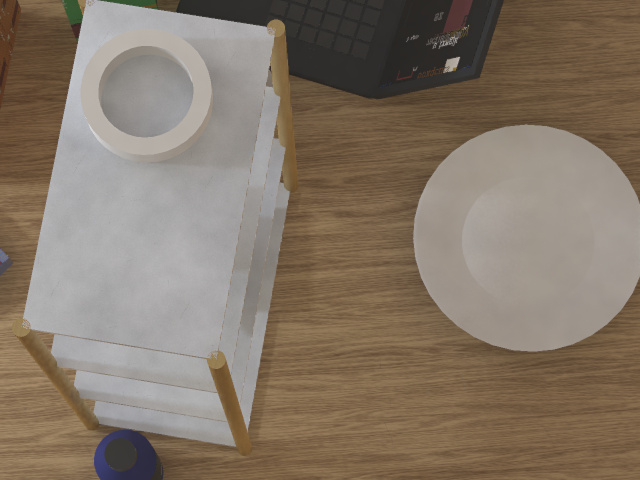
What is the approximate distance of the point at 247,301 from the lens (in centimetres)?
221.8

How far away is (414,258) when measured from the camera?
7.904 feet

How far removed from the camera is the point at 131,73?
1905 mm

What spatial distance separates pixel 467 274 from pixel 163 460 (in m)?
0.36

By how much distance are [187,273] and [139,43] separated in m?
0.19

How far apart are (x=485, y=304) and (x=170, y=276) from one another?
0.60 meters

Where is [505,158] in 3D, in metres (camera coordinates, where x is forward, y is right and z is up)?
(2.419, 0.191, 0.084)

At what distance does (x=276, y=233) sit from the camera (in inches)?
94.90

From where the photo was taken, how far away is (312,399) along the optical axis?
2.38m

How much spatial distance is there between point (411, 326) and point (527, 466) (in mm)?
183

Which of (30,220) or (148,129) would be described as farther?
(30,220)

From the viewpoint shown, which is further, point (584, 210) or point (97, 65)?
point (584, 210)

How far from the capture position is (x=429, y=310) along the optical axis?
2.40 meters

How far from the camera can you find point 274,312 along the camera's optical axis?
2.40 metres

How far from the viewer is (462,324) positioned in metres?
2.37

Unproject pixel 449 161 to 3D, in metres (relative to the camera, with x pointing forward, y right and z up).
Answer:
(2.408, 0.132, 0.080)

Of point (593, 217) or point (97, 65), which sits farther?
point (593, 217)
